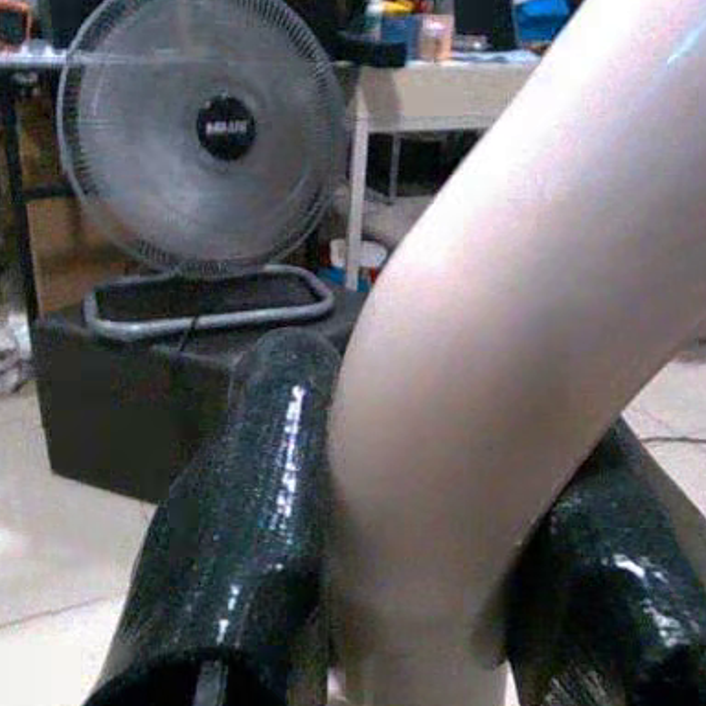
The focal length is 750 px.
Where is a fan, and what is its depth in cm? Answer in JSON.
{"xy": [201, 118], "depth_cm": 102.1}
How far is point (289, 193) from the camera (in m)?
1.112
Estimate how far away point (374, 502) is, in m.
0.063
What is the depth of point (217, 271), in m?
1.147
